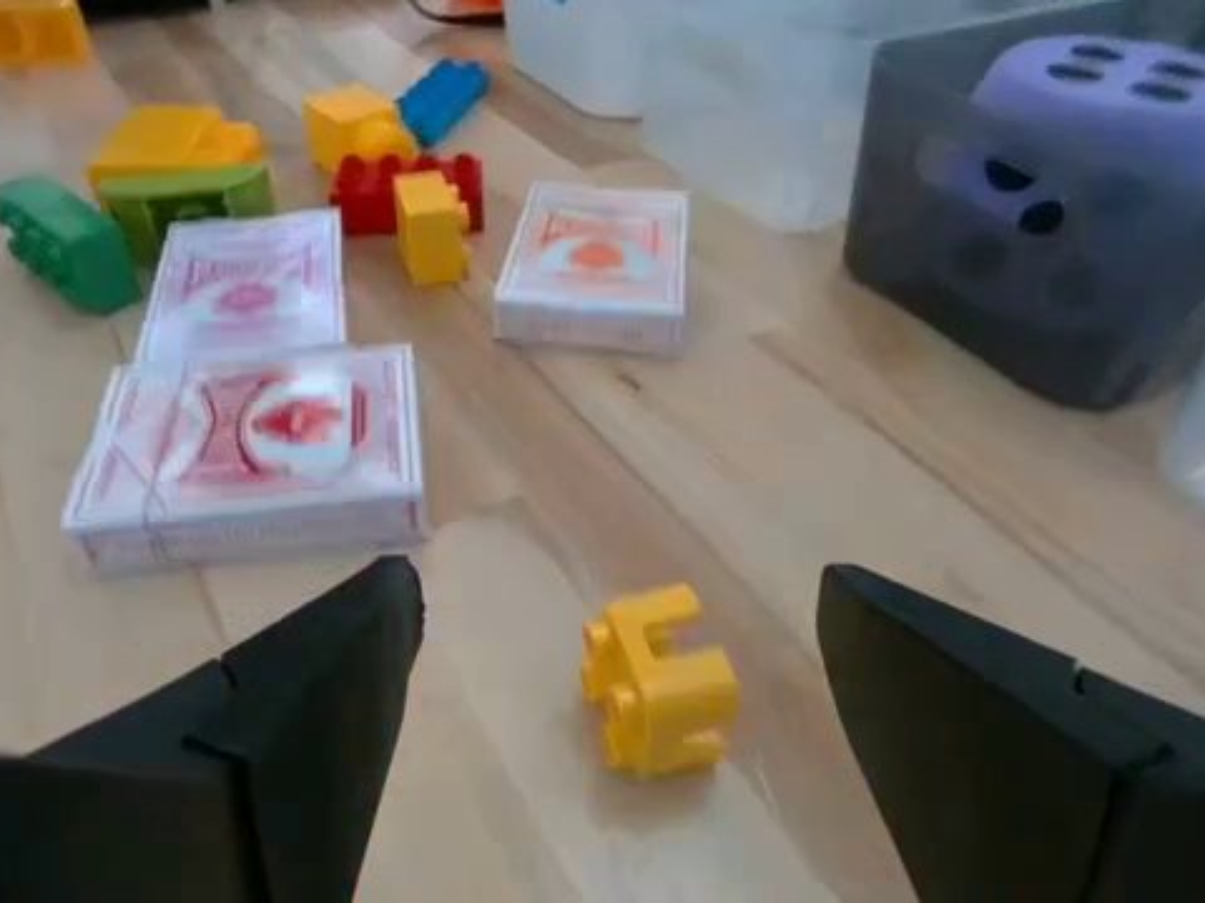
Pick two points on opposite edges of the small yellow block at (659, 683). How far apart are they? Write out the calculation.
Real size ≈ 3.8 cm
Endpoints: (630, 598), (689, 769)
Size in the image = √((689 − 630)² + (769 − 598)²) = 181 px
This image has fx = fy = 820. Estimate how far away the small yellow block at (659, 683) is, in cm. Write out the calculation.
Depth = focal length × real size ÷ size in the image = 820 × 3.8 ÷ 181 = 17.2 cm
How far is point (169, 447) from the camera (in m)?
0.224
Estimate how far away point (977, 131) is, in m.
0.269
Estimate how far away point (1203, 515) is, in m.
0.238
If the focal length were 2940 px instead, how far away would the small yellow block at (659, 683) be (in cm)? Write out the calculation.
Depth = focal length × real size ÷ size in the image = 2940 × 3.8 ÷ 181 = 61.7 cm
